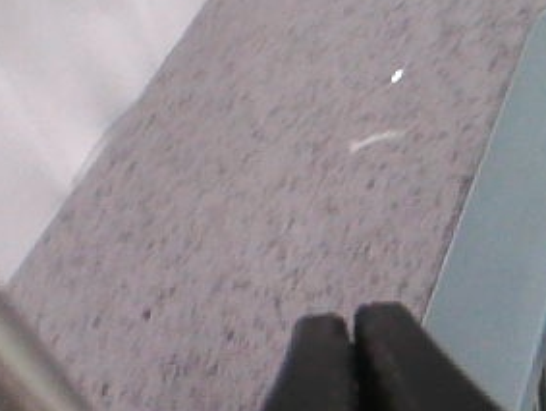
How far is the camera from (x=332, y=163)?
390 millimetres

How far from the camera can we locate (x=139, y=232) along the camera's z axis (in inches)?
14.36

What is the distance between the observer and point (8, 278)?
346 mm

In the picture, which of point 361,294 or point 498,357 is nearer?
point 498,357

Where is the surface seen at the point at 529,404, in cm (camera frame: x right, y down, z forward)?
(6.8, 5.3, 25.6)

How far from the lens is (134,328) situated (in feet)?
1.129

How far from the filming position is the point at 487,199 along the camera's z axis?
297 mm

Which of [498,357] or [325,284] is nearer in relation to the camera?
[498,357]

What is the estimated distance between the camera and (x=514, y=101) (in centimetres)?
32.1

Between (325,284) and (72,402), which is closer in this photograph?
(72,402)

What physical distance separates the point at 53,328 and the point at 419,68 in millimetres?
192

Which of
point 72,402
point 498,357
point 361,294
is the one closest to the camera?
point 72,402

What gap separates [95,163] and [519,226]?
163 millimetres

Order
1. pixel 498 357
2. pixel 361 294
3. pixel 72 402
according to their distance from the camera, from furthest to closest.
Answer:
1. pixel 361 294
2. pixel 498 357
3. pixel 72 402

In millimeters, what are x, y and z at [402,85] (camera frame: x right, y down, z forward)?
(56, -52, 412)

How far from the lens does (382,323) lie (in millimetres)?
105

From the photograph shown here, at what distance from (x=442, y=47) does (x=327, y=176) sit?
8.9cm

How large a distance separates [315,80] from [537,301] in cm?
17.8

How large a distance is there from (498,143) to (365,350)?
22.2cm

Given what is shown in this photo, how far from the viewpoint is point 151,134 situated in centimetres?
37.9

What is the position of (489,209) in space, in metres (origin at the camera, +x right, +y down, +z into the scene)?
(0.067, 0.001, 0.295)

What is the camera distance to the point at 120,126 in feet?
1.231
